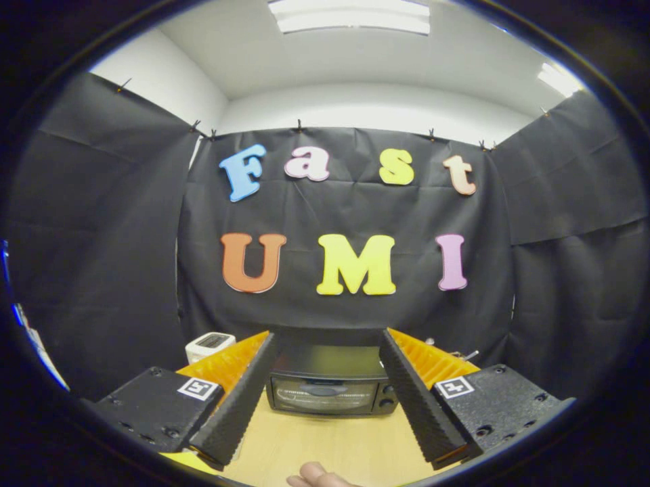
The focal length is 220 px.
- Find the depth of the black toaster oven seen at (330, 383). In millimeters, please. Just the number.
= 393
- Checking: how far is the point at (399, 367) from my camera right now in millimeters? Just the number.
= 97
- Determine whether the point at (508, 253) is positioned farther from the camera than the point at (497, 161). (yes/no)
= no
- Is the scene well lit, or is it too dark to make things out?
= It is well lit by ceiling lights, though the corners of the round fisheye view are dark.
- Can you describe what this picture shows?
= A fisheye view past two gripper jaws shows a black oven-like appliance on a light wooden table, with colourful letters spelling "Fast UMI" on a black cloth behind it and a person's fingers at the bottom edge.
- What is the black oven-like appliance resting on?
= A light wooden table
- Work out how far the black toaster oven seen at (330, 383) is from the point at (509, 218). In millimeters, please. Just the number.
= 1342
